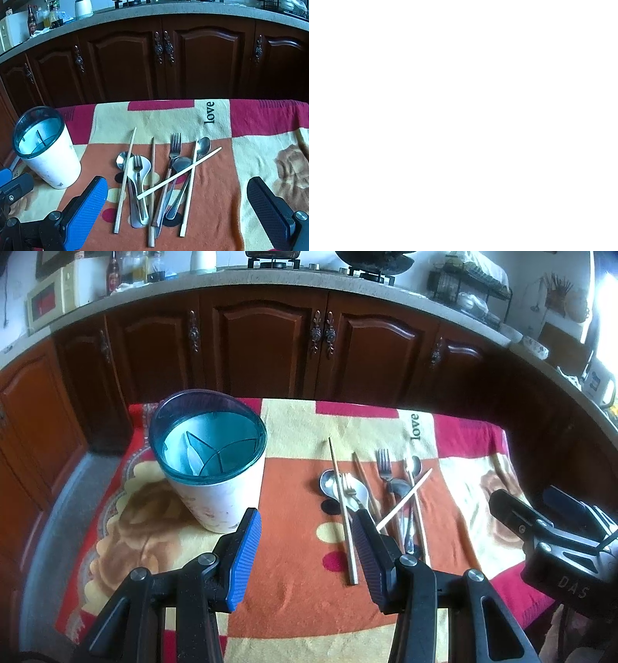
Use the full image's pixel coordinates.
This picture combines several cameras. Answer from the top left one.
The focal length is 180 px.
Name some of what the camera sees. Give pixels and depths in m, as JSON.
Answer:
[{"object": "pale speckled worktop", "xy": [173, 8], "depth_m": 0.575}]

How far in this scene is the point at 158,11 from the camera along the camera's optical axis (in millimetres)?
590

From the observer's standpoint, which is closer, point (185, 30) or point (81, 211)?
point (81, 211)

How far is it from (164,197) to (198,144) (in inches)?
5.60

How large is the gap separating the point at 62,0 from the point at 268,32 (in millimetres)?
1472

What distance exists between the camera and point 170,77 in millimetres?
791

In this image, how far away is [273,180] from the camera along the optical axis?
0.871 feet

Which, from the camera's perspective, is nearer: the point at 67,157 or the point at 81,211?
the point at 81,211

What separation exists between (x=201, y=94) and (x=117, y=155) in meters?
0.585

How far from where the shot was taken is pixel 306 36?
1.673ft

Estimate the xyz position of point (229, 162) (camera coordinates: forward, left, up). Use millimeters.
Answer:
(322, -149, -74)

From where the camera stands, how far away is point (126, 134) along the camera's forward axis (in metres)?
0.413

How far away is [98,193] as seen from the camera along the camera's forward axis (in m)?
0.102

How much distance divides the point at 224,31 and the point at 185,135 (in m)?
0.523

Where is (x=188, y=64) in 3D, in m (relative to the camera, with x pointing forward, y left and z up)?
(0.738, -0.145, 0.272)

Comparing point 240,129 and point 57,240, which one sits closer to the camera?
point 57,240

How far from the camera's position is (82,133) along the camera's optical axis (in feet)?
1.421

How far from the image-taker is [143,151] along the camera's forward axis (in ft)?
1.240
